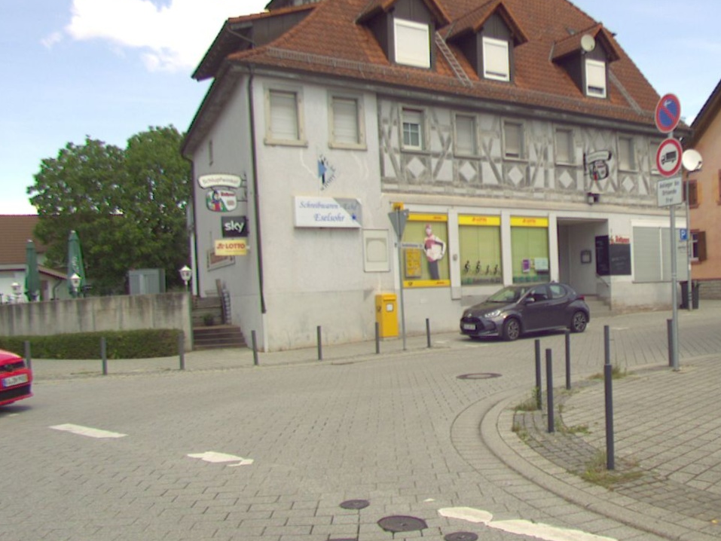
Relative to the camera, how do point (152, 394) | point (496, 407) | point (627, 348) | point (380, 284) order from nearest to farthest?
point (496, 407), point (152, 394), point (627, 348), point (380, 284)

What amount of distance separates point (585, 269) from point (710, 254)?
11.8 metres

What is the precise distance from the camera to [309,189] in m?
21.2

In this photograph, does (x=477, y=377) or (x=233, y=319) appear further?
(x=233, y=319)

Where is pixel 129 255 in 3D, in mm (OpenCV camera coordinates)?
(-17704, -1137, 61884)

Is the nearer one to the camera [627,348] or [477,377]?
[477,377]

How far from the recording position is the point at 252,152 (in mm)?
20428

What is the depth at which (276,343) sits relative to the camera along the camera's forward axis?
67.3ft

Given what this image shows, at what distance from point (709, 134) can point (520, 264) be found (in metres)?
17.4

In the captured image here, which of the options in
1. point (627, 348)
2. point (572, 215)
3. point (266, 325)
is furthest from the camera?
point (572, 215)

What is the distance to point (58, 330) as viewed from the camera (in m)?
24.0

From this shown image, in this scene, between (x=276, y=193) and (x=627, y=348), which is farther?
(x=276, y=193)

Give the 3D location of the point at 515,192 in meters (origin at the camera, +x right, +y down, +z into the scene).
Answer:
(5.21, -2.55, 24.85)

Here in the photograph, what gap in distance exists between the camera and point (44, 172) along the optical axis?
63665 mm

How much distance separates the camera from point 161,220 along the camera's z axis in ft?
201

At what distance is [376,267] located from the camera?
22035mm

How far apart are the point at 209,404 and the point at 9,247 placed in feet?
218

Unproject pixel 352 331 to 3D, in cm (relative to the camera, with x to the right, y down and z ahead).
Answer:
(-18, 170, 2155)

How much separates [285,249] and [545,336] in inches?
299

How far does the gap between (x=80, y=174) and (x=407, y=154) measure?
49.8m

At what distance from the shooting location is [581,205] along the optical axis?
26222 mm

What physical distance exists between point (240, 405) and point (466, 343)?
10.3 meters

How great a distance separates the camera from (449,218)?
2334 cm
